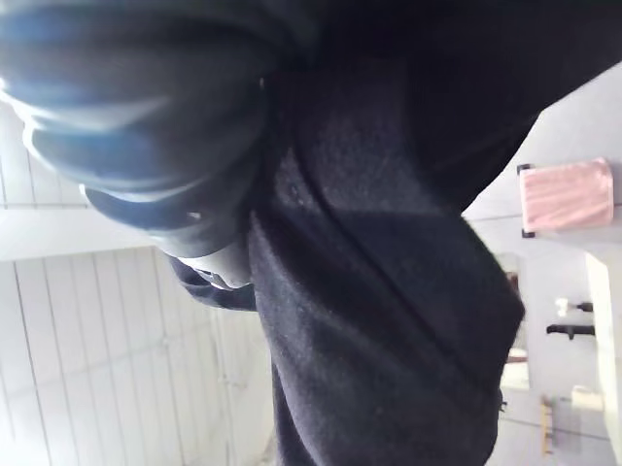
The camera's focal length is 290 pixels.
- Camera distance of the surface at x=367, y=165? Use a full sentence.
- By my estimate, the surface at x=367, y=165 is 0.060 meters from the camera.
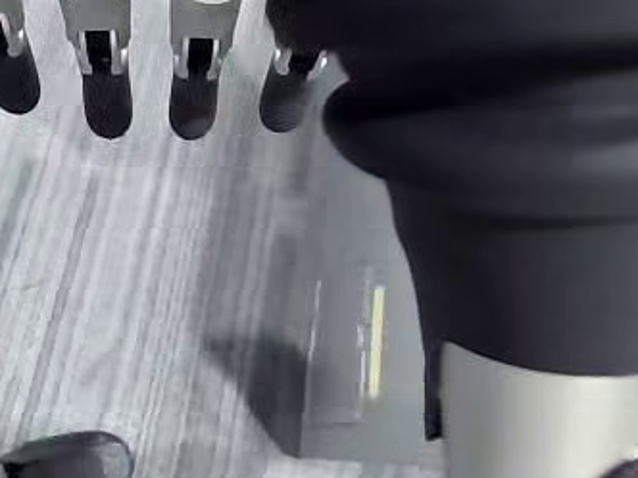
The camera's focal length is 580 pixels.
- Camera distance of the surface at x=252, y=129? Use a full sentence.
- By my estimate, the surface at x=252, y=129 is 0.648 meters from the camera.
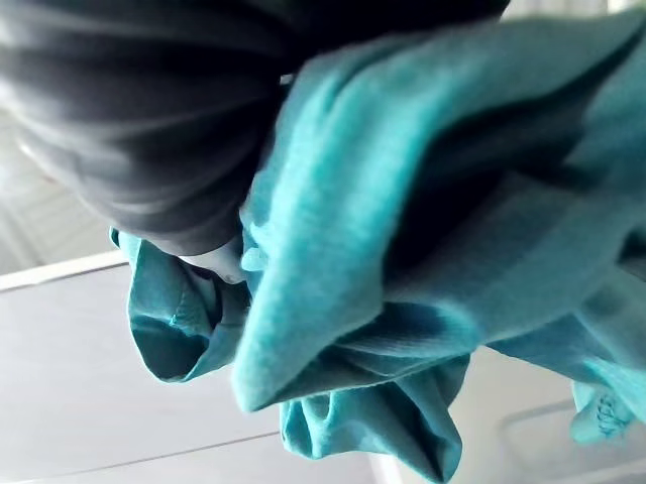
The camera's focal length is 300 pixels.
- Camera distance of the surface at x=507, y=59? Use a full sentence.
- By my estimate, the surface at x=507, y=59 is 0.044 meters from the camera.
